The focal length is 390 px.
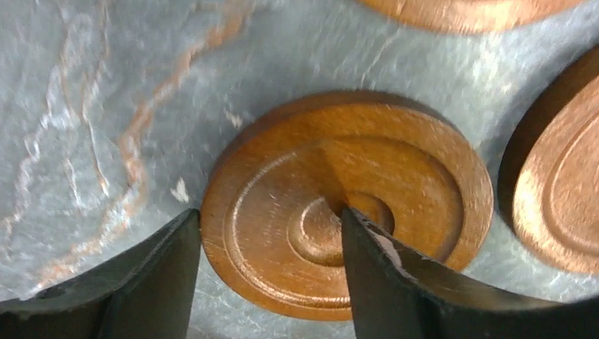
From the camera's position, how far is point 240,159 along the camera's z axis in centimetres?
13.0

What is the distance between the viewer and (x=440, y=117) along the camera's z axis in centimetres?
13.1

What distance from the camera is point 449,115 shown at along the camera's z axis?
0.135m

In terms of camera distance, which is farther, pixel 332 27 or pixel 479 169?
pixel 479 169

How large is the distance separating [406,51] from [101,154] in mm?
111

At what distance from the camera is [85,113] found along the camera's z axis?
4.97 inches

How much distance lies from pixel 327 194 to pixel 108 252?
0.328ft

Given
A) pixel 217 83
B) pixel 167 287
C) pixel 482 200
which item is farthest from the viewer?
pixel 482 200

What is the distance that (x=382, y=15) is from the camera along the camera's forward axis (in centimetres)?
11.5

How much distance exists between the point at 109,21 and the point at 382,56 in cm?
8.4

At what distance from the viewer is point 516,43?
12.2 centimetres

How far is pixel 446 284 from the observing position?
3.16 inches

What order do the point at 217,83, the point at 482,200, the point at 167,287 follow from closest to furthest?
the point at 167,287 → the point at 217,83 → the point at 482,200

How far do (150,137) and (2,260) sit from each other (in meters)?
0.100

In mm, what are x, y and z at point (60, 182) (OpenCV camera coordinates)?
(-92, 5, 141)

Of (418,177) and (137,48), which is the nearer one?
(137,48)

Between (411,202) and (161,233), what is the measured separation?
0.292 ft

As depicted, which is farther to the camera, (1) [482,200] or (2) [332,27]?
(1) [482,200]

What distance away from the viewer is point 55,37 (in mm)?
112

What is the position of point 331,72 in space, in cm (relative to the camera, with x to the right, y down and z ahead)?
(1.0, -3.1, 12.4)

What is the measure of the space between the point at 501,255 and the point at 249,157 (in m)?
0.124

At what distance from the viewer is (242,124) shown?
0.132 m

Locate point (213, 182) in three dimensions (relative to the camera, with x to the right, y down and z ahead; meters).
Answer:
(-0.031, 0.005, 0.135)
